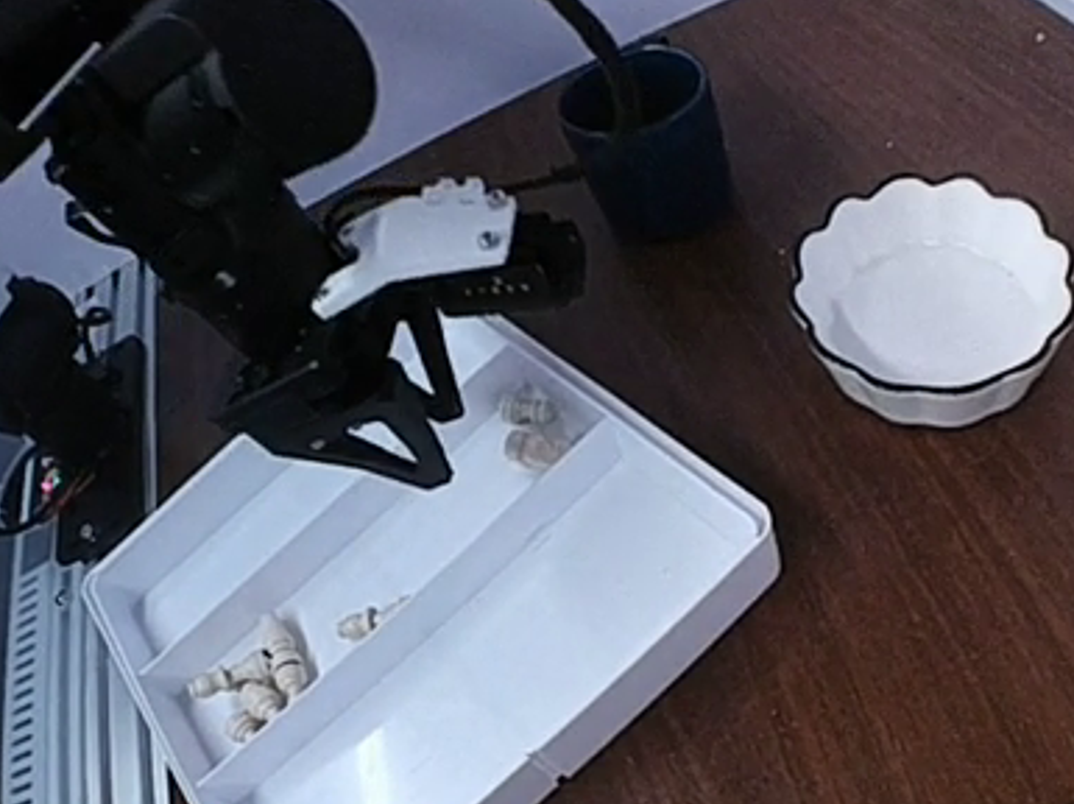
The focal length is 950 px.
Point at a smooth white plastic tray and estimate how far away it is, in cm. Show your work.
Location: (570, 590)
Endpoints: (187, 796), (628, 411)
Size in pixels = √((628 − 187)² + (796 − 411)²) = 585 px
Physical size ≈ 26.9 cm
Distance = focal length × physical size ÷ size in pixels = 950 × 26.9 ÷ 585 = 43.7 cm
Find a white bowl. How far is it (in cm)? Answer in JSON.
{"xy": [935, 286], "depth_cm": 42.2}
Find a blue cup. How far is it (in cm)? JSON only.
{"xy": [662, 185], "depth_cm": 49.6}
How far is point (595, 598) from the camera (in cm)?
42.0
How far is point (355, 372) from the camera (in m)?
0.345
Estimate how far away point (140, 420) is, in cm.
65.5
